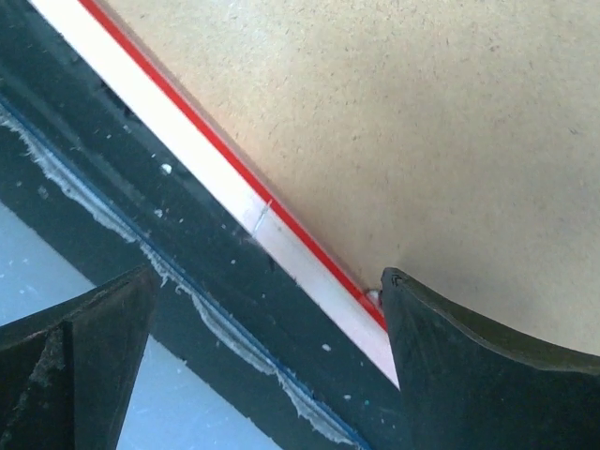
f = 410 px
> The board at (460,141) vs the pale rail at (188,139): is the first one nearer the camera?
yes
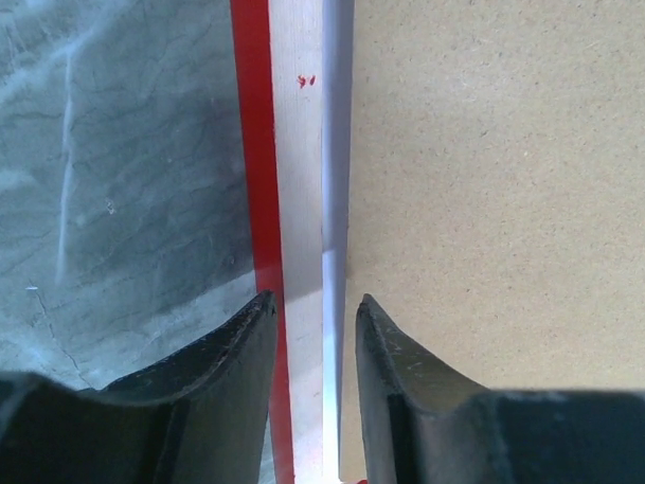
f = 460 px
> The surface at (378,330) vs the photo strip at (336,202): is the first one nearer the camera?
yes
